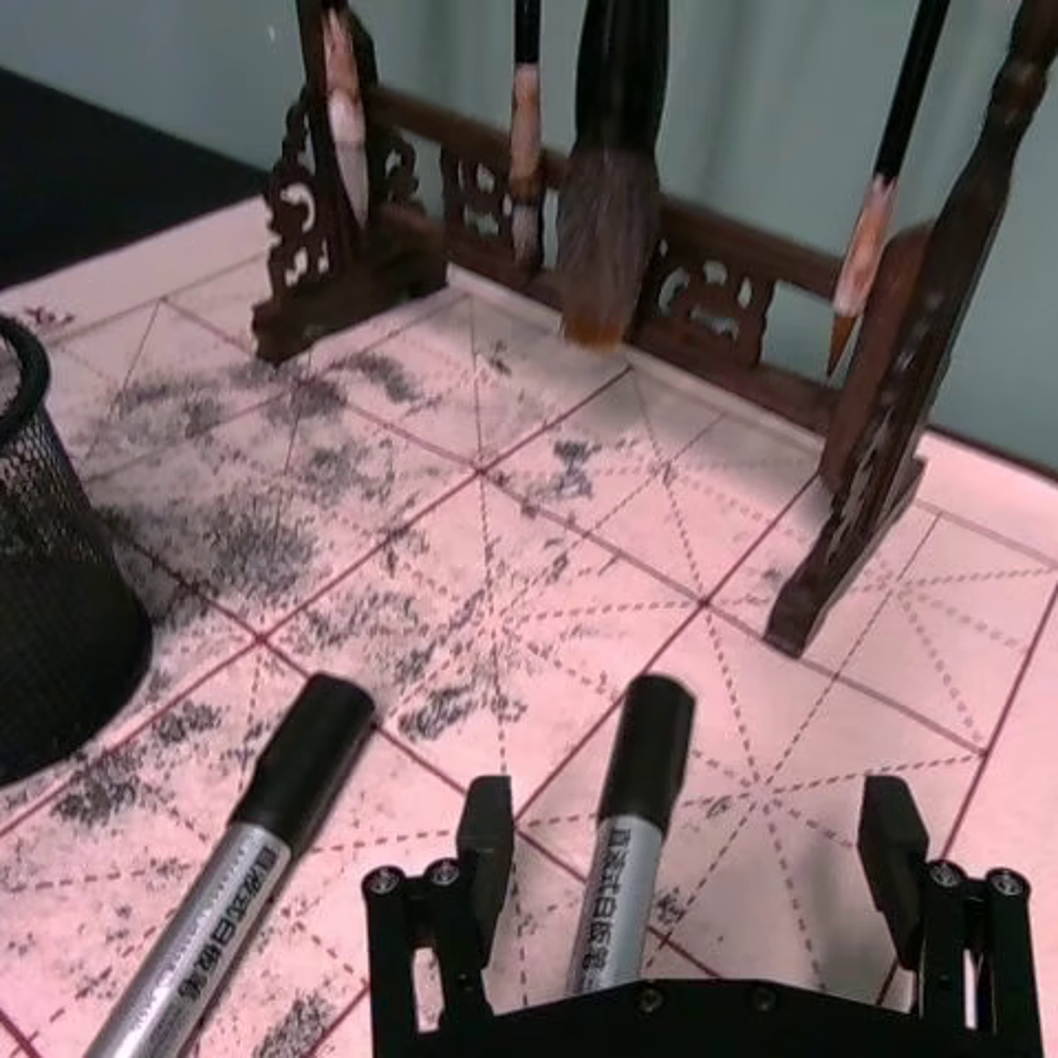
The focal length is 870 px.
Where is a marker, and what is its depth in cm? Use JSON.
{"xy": [307, 759], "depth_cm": 22.3}
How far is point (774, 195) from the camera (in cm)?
37.7
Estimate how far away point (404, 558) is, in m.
0.297
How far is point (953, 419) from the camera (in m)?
0.384
